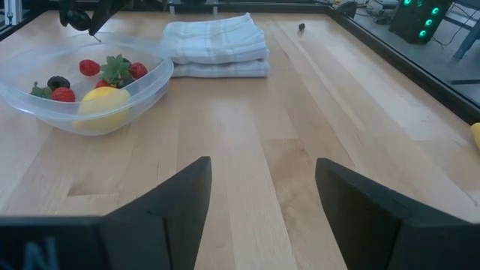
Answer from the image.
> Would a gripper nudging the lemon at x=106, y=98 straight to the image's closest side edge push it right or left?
left
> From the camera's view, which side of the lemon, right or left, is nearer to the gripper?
right
